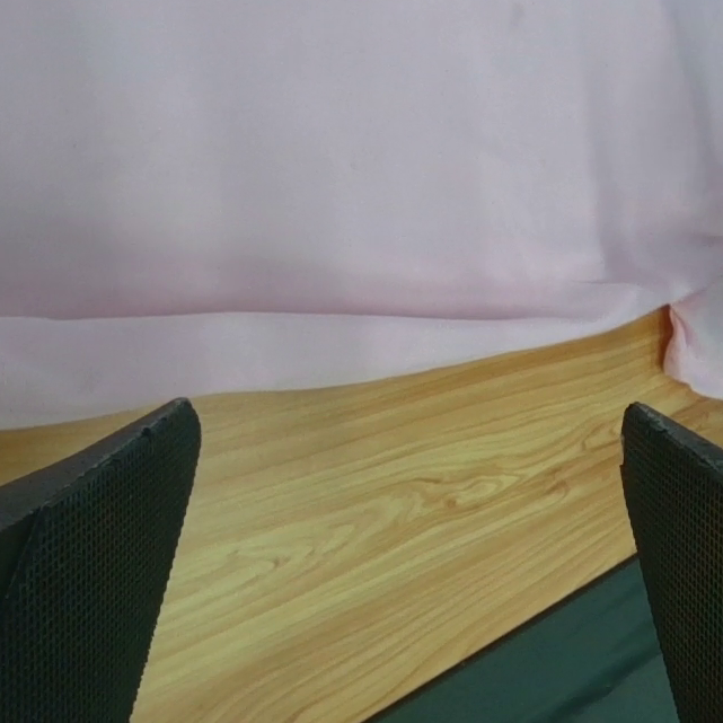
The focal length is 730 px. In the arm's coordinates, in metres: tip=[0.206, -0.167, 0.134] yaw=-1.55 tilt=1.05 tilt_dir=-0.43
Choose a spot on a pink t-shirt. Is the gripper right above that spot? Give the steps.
Pink t-shirt: pixel (273, 131)
Where the gripper would land: (182, 384)
Offset right in the image ≈ 0.032 m
Offset up in the image ≈ 0.093 m
Image right, in the arm's axes = (cos(yaw), sin(yaw)) = (cos(-1.55), sin(-1.55)) = (0.021, -1.000)
Image up, in the arm's axes = (-sin(yaw), cos(yaw)) = (1.000, 0.021)
Move = offset right × image right + offset up × image up = 0.032 × (0.021, -1.000) + 0.093 × (1.000, 0.021) = (0.094, -0.030) m
Target = tip + move = (0.206, -0.167) + (0.094, -0.030) = (0.300, -0.197) m
Length of the move = √(0.094² + (-0.030)²) = 0.099 m
Lined up (within 0.02 m)? 0.099 ≥ 0.02, so no
